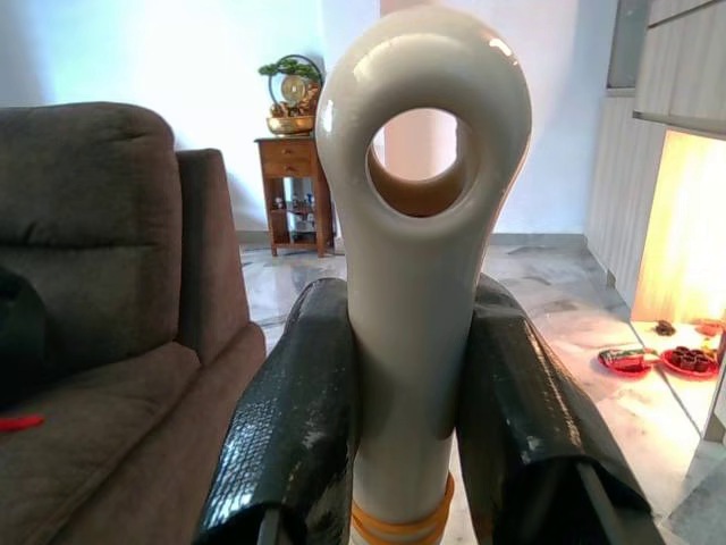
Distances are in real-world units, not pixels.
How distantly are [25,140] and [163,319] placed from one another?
379 millimetres

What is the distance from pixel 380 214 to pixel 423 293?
1.3 cm

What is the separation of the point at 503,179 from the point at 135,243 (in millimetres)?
835

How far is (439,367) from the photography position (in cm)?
7.3

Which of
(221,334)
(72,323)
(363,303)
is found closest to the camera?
(363,303)

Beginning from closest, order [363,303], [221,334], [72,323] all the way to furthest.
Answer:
[363,303] → [72,323] → [221,334]

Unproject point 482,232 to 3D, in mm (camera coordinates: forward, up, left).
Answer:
(66, 6, -17)

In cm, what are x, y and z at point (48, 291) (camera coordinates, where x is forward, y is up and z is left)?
(75.5, -3.3, 52.4)

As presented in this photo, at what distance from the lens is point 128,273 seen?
78.1cm

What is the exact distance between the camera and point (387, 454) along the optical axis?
0.274 feet

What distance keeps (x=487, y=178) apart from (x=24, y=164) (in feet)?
3.102

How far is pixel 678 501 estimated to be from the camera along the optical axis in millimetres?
1132

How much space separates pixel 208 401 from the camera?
2.805 ft

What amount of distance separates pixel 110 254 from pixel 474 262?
0.842 meters

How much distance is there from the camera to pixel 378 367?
73mm

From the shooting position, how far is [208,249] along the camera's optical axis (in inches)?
35.51

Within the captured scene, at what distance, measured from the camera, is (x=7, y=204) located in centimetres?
78.5

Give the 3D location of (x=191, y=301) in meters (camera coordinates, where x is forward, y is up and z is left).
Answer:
(0.875, -0.058, 0.333)

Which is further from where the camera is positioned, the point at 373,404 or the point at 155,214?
the point at 155,214

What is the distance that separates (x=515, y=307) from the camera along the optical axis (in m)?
0.089

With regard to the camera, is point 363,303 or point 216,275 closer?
point 363,303

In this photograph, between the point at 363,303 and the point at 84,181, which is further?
the point at 84,181

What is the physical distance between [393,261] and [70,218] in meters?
0.877
